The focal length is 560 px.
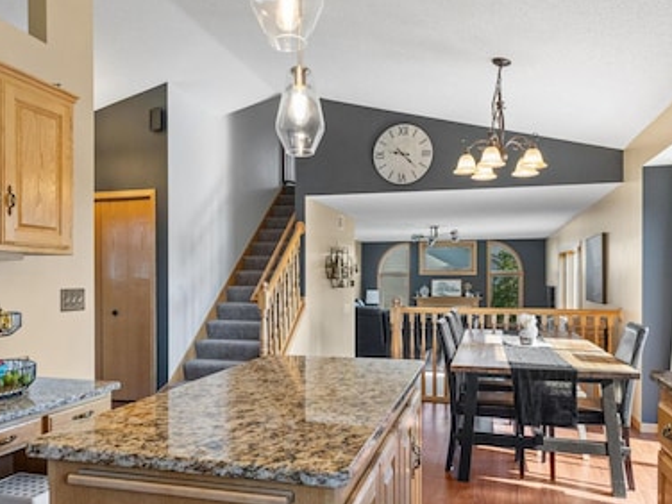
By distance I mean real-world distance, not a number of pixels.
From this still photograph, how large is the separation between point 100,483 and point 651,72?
3754mm

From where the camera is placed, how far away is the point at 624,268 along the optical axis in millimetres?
5044

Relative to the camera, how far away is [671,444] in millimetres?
1833

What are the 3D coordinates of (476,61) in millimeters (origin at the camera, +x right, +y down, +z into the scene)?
(970, -1303, 3917)

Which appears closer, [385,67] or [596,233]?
[385,67]

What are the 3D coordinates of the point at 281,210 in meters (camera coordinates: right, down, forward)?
(-0.76, -0.57, 7.84)

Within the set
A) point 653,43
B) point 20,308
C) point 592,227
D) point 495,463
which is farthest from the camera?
point 592,227

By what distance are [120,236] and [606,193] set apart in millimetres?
4884

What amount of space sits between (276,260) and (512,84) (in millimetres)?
2919

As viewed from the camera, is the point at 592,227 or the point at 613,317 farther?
the point at 592,227

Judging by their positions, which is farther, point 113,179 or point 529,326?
point 113,179

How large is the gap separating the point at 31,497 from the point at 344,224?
18.7 ft

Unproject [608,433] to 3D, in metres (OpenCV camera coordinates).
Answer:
(1.61, 1.07, 3.19)

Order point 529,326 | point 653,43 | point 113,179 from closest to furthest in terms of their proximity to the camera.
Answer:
point 653,43 < point 529,326 < point 113,179

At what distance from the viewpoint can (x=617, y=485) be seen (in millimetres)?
3132

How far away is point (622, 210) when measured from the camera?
203 inches

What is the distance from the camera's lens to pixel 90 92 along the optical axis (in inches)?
123

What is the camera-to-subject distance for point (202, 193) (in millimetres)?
5940

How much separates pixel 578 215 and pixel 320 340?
3.92 m

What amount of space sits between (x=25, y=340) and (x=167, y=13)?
104 inches

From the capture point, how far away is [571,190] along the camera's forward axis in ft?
18.2

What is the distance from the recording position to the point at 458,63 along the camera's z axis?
4029 millimetres

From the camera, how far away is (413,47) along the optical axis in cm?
394
